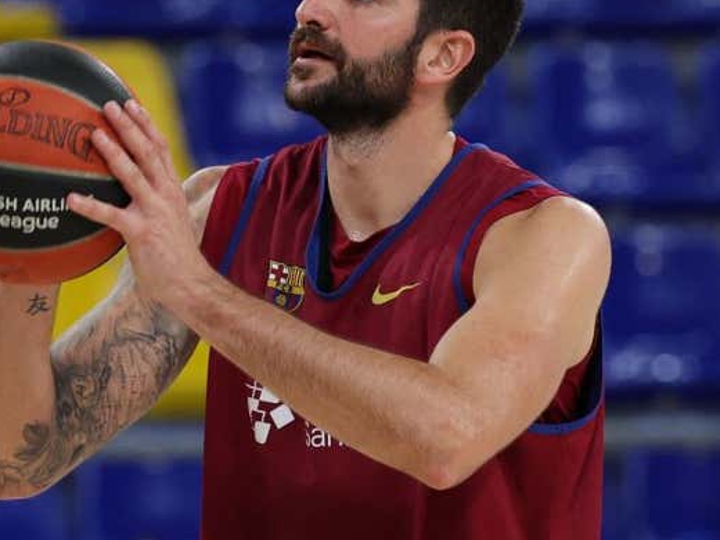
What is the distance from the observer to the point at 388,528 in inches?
220

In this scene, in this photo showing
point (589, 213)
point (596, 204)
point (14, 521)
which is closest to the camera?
point (589, 213)

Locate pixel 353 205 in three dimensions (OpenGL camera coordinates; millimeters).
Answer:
(-8, 87, -5931)

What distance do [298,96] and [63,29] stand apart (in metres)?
10.7

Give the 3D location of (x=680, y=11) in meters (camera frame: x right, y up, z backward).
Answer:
(1.26, 1.02, -17.31)

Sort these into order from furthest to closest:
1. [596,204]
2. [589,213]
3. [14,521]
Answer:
[596,204], [14,521], [589,213]

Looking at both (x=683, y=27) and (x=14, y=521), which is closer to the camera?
(x=14, y=521)

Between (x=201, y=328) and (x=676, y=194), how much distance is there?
35.2 feet

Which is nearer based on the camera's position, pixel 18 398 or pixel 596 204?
pixel 18 398

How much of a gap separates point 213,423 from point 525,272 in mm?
594

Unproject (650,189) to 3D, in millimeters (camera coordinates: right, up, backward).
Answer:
(1045, 292, -15864)

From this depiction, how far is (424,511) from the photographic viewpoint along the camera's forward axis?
5.57 meters

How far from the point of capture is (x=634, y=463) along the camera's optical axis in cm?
1424

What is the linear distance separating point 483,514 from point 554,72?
11.0 metres

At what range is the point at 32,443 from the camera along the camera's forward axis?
586 centimetres

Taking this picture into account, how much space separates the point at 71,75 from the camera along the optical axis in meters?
5.47

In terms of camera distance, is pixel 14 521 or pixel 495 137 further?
pixel 495 137

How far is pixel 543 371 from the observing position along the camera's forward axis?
541cm

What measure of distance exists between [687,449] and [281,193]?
27.0 feet

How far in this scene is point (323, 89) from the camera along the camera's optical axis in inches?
221

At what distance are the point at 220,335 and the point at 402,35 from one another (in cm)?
66

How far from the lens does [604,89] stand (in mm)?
16520

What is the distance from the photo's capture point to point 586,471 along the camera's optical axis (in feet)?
19.0
